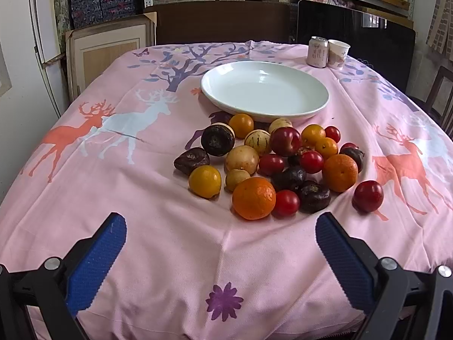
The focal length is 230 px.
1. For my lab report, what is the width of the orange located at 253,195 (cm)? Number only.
4.5
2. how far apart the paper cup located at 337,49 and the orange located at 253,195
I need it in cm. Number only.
60.2
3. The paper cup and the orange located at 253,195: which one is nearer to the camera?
orange
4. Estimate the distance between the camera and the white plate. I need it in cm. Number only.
47.2
